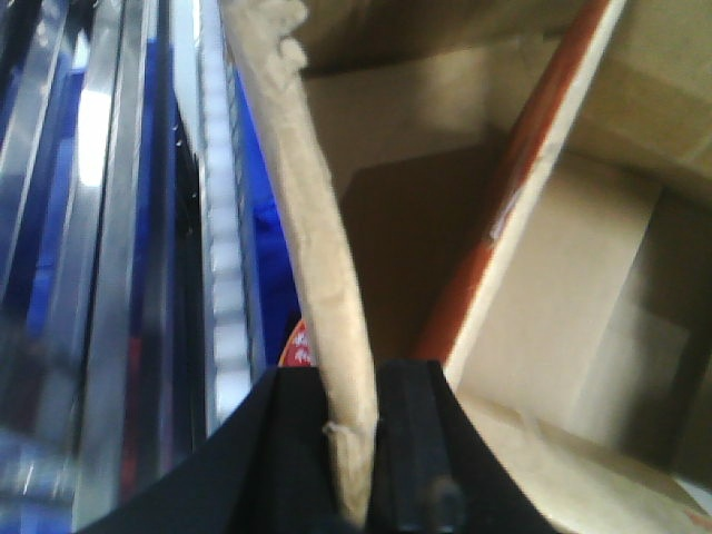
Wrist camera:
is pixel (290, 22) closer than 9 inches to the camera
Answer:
yes
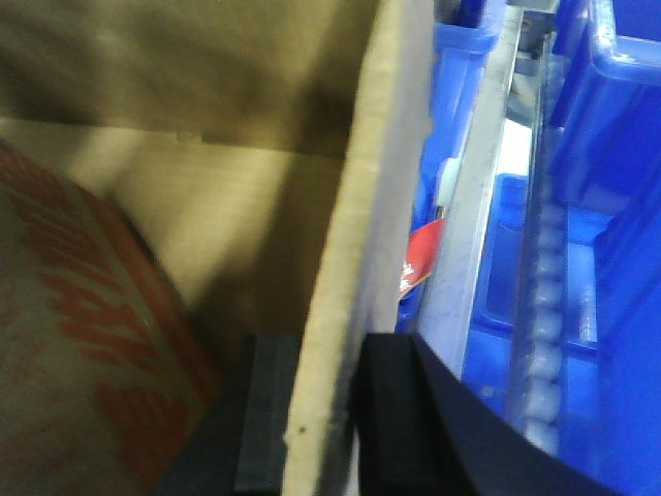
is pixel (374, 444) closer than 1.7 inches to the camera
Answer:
no
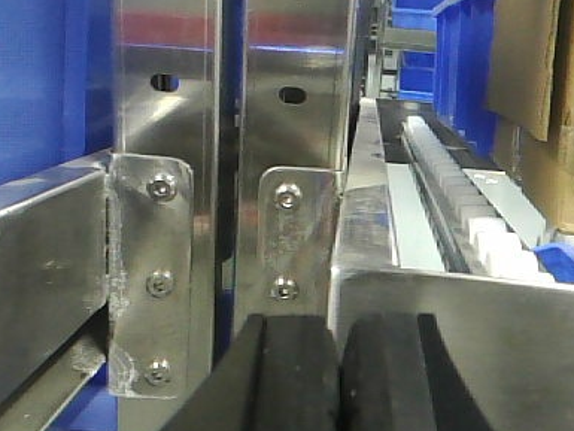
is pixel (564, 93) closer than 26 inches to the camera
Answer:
yes
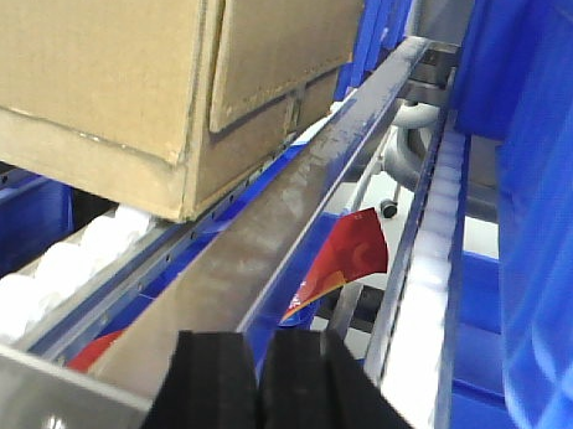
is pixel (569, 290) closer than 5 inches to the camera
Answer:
no
